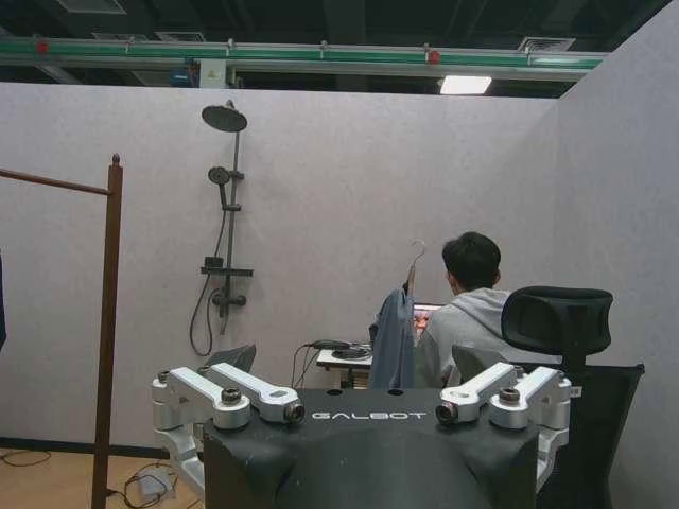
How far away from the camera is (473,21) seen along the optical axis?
4203 millimetres

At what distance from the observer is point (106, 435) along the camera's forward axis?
5.113 feet

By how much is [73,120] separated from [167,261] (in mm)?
1036

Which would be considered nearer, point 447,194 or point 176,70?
point 447,194

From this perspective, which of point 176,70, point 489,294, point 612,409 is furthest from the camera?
point 176,70

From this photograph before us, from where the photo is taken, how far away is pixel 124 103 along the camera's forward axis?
8.111ft

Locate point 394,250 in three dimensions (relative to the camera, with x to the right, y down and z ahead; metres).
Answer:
(0.336, -0.038, 2.368)

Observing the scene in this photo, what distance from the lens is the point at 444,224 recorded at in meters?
2.36

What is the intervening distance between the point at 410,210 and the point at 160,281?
4.927 feet

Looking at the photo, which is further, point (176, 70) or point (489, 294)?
point (176, 70)

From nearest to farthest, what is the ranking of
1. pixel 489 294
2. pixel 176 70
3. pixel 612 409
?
pixel 612 409
pixel 489 294
pixel 176 70

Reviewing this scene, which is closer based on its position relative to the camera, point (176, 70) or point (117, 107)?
point (117, 107)

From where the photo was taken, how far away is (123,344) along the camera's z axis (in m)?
2.43

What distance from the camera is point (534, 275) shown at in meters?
2.33

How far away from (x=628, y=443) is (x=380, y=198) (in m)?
1.58

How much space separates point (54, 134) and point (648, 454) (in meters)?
3.33

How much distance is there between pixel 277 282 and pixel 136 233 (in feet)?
2.91

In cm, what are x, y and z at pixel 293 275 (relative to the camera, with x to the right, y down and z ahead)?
(-23.8, 10.1, 239.2)

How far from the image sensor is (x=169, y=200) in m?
2.44

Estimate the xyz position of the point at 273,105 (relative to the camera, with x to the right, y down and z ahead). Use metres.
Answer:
(-0.360, -0.890, 2.428)

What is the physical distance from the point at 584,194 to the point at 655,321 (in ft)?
2.49

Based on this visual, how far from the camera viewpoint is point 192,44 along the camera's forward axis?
405.1cm

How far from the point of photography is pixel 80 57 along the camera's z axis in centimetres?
417.4
